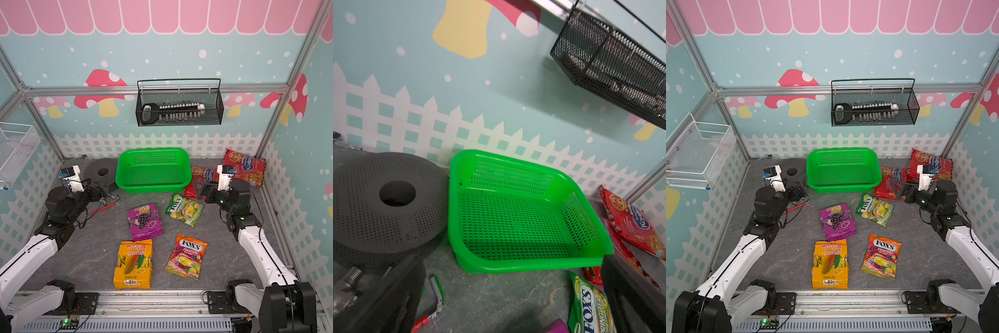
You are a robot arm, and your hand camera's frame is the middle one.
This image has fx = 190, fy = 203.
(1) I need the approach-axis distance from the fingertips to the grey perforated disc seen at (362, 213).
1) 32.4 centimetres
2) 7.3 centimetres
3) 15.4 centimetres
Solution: 3) 15.4 centimetres
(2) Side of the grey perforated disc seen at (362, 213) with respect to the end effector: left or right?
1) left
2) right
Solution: 1) left
